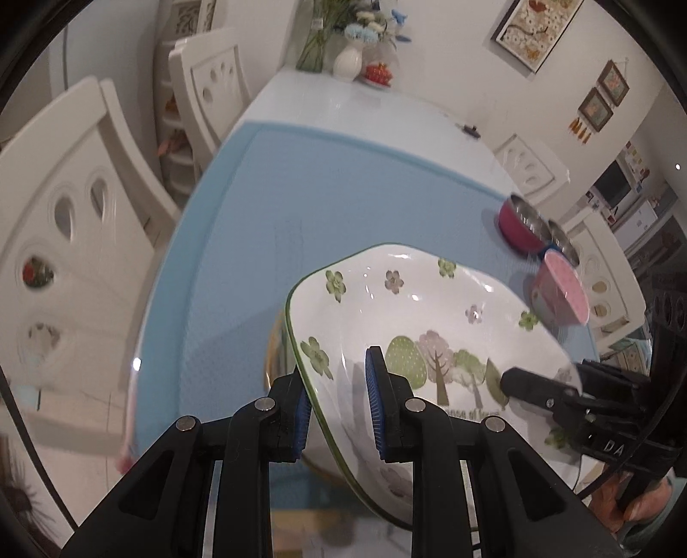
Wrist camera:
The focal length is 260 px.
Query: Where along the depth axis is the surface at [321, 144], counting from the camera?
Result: Approximately 36.9 centimetres
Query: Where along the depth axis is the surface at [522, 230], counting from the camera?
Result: Approximately 35.7 centimetres
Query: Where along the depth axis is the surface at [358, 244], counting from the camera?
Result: Approximately 28.3 centimetres
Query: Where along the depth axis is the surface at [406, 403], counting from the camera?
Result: Approximately 7.5 centimetres
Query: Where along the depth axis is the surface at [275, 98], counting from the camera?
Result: Approximately 46.8 centimetres
